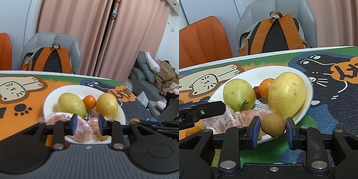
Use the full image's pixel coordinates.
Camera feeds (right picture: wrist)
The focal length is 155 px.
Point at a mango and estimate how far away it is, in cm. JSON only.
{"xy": [238, 94], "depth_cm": 26.3}
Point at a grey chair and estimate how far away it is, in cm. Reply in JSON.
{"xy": [290, 6], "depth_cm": 76.1}
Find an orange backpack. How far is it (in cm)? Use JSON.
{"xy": [276, 37], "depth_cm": 72.2}
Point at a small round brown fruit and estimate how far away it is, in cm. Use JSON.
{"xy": [272, 122], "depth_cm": 13.7}
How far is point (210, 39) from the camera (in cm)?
105.7
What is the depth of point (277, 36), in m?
0.72
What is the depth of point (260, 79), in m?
0.35
